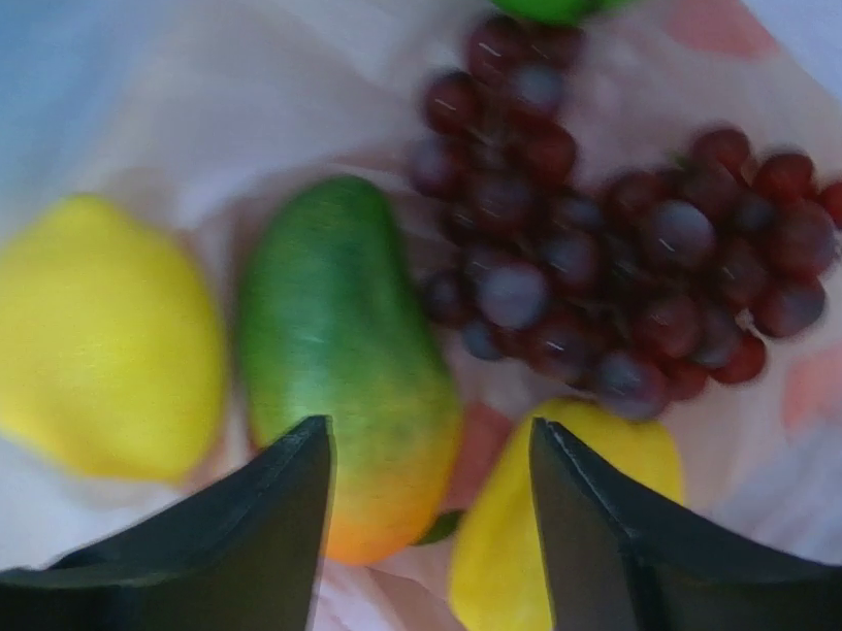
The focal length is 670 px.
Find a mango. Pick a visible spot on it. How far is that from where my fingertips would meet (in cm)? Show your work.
Where the fingertips would meet: pixel (432, 434), depth: about 14.9 cm
Mango: pixel (343, 360), depth: about 19.0 cm
Ahead = object depth - fingertip depth = 19.0 - 14.9 = 4.1 cm
Right of the fingertips: about -2.6 cm
Down from the fingertips: about -1.6 cm
Total distance = sqrt(ahead^2 + right^2 + down^2) = sqrt(4.1^2 + (-2.6)^2 + (-1.6)^2) = 5.1 cm
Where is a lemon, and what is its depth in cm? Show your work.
Pixel: (101, 336)
Edges: (88, 476), (113, 204)
Apparent size = sqrt((113 - 88)^2 + (476 - 204)^2) = 273 px
True size: about 8.0 cm
Distance = focal length * true size / apparent size = 670 * 8.0 / 273 = 19.6 cm
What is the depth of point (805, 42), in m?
0.234
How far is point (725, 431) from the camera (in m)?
0.260
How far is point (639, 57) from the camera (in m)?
0.227
